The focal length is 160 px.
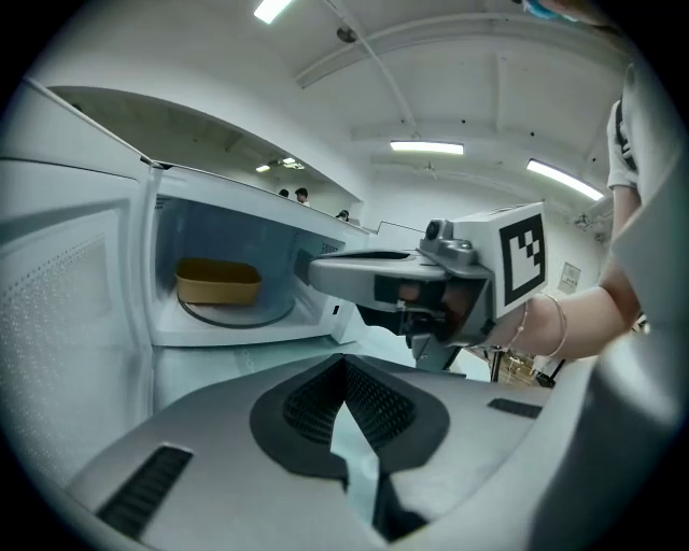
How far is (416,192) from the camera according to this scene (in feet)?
10.694

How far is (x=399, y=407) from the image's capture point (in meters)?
0.058

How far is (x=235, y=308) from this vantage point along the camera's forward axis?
0.277m

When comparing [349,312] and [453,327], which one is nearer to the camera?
[453,327]

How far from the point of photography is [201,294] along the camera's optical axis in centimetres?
23.1

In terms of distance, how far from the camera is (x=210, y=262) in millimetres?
310

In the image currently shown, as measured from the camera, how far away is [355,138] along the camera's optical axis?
2.811 metres

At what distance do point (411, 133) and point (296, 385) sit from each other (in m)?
3.545

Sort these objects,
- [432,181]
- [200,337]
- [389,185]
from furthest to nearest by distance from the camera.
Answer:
[389,185] > [432,181] > [200,337]

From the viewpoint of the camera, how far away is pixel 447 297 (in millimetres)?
105

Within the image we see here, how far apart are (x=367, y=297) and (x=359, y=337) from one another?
297 mm

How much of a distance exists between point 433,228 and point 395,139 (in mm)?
3481

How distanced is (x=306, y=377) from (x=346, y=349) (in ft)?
1.000

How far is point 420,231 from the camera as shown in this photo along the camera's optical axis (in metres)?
3.194

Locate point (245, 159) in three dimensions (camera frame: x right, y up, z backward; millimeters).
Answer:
(-2906, 3448, -3795)

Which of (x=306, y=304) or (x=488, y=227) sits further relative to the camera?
(x=306, y=304)

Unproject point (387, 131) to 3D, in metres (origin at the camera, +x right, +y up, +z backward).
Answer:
(0.816, 2.739, -2.442)

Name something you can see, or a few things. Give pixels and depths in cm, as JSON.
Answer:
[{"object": "turntable", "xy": [233, 315], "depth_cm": 25.5}, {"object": "shallow tan container", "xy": [219, 283], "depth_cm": 24.7}]
